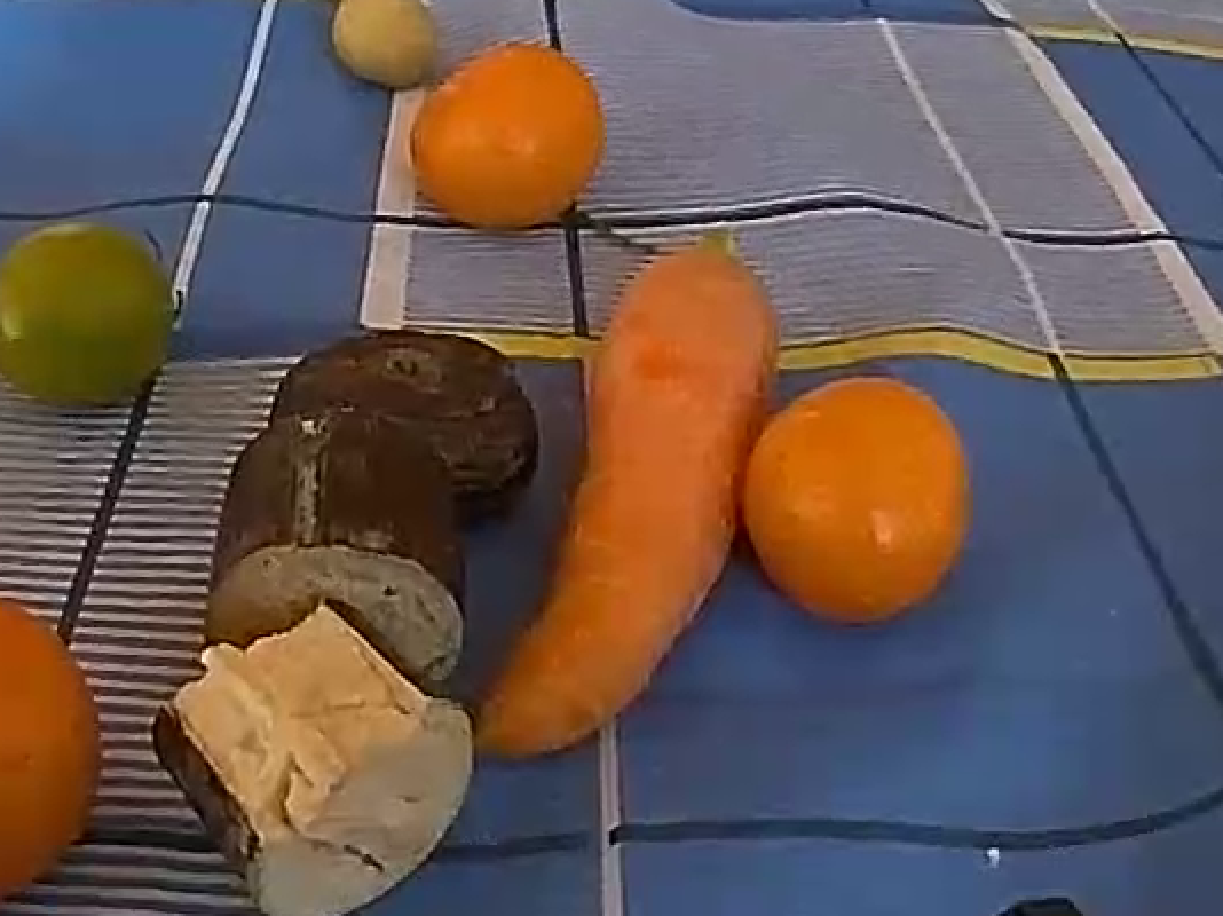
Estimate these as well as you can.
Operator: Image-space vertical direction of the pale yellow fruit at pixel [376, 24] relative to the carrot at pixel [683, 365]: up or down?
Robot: up
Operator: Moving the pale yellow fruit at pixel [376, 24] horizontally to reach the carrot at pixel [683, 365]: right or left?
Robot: right
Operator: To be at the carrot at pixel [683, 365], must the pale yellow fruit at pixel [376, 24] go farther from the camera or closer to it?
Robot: closer
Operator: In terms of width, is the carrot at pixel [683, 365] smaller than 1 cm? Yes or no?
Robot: no
